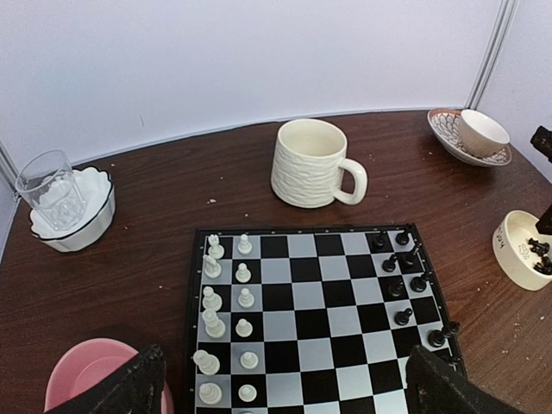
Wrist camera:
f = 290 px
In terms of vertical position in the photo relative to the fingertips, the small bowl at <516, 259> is further up.
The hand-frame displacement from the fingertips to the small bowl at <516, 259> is 12.5 inches to the right, 3.7 inches down and 7.7 inches forward.
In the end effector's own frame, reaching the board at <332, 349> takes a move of 1.7 inches to the right, 5.3 inches down and 4.5 inches forward.
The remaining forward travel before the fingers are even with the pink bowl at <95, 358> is 3.2 inches.
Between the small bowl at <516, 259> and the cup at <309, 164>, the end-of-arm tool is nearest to the cup.
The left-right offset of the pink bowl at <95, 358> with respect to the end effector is 7.5 inches to the left.
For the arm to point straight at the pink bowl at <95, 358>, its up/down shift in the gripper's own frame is 5.4 inches down.
